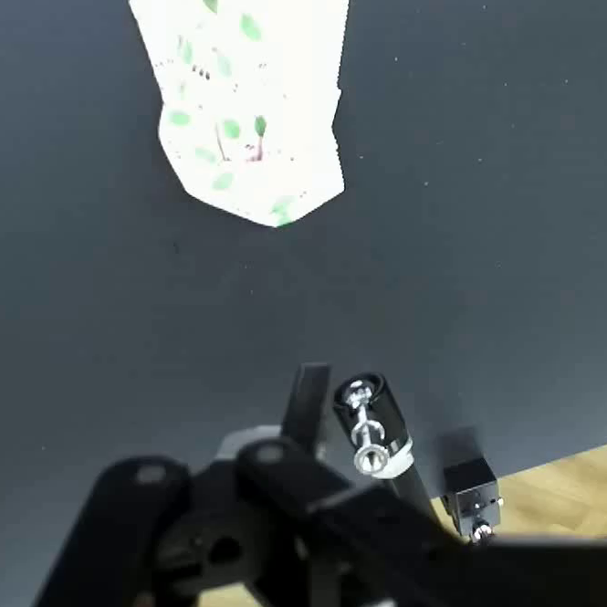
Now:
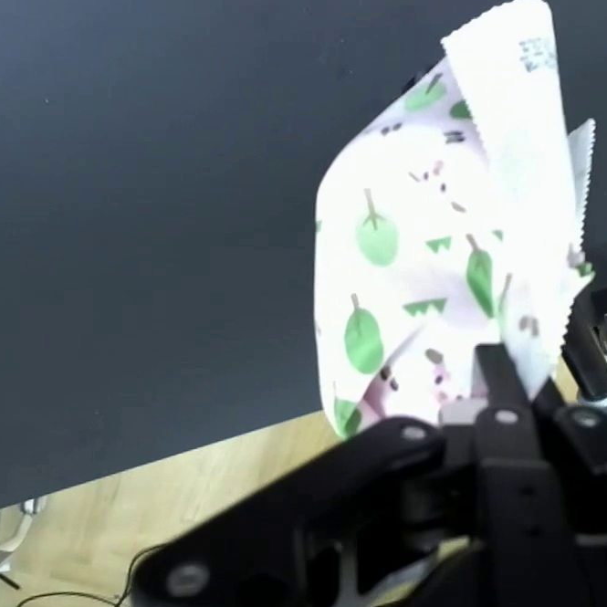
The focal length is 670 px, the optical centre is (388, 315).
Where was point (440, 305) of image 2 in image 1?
out of view
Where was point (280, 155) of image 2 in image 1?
[175, 356]
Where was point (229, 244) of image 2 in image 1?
[111, 431]
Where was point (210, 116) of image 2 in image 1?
[109, 322]
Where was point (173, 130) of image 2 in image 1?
[68, 332]
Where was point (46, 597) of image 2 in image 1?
out of view
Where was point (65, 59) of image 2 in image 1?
out of view
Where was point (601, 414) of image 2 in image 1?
on the gripper
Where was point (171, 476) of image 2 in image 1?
out of view
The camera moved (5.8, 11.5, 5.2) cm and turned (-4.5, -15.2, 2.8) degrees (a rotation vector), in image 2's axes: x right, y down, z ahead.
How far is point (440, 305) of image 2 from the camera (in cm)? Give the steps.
In image 1: out of view, so can't triangulate
Depth ≈ 18.7 cm
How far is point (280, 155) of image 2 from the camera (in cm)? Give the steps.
In image 1: (175, 356)
Lens distortion: small
With the camera's turn undone = (175, 356) rotated by (4.5, 15.2, -2.8) degrees = (361, 308)
Shift in y = 308 - 155 = 153 px
Pixels from centre = 308 - 315 = -7 px
Depth = (focal length * move down - pixels from centre * move ahead) / shift = (670 * 11.5 - (-7) * 5.2) / 153 = (7705 - (-36.4)) / 153 = 7741.4 / 153 = 50.6 cm
